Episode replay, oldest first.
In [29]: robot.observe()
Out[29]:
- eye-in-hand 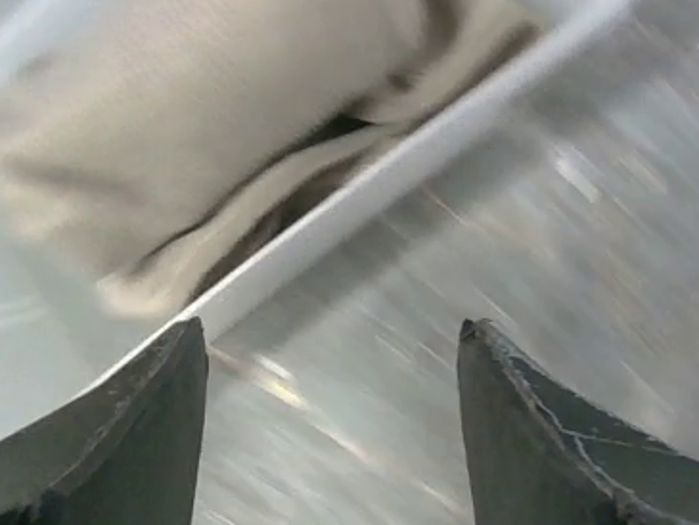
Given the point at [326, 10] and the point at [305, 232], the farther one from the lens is the point at [305, 232].
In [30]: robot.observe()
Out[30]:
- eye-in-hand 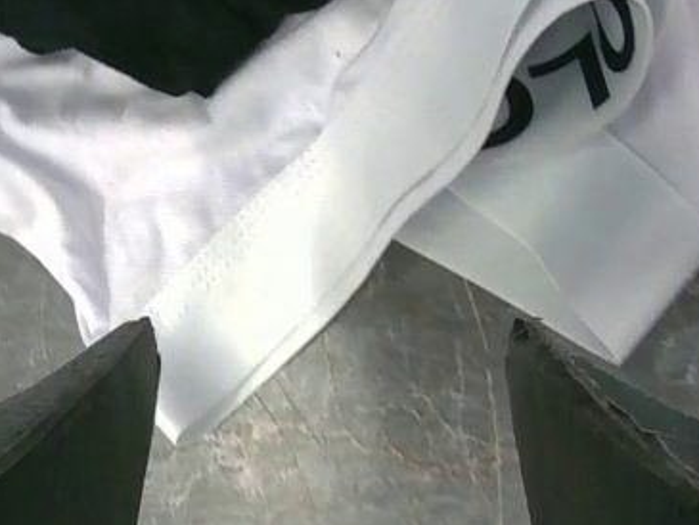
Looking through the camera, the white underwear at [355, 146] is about 17.5 centimeters away.
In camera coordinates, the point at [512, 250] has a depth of 18.5 centimeters.
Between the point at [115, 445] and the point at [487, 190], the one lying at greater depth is the point at [487, 190].
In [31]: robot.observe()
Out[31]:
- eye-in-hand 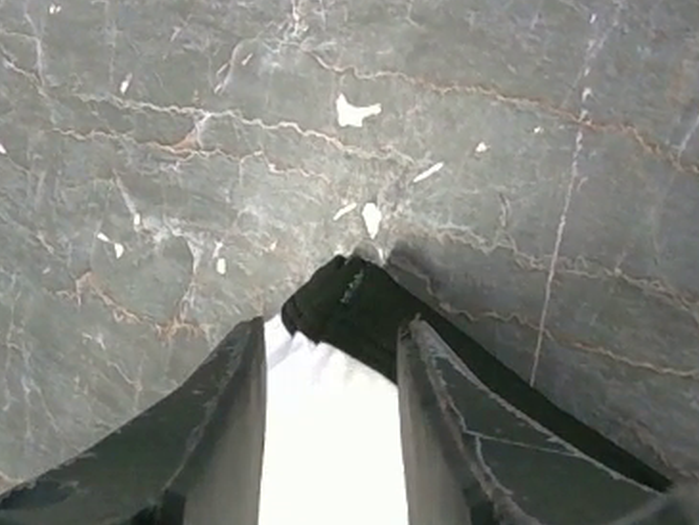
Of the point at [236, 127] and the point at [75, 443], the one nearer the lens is the point at [236, 127].
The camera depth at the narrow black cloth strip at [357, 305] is 19.3 centimeters.
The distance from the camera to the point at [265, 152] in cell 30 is 19.8 centimeters.
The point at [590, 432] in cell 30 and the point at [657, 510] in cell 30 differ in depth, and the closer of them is the point at [657, 510] in cell 30.
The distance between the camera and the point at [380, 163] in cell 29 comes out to 18.2 centimeters.
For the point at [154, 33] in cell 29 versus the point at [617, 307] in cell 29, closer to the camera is the point at [154, 33] in cell 29.
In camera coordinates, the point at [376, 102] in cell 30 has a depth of 16.8 centimeters.
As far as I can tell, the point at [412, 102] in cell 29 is 17.9 centimeters from the camera.
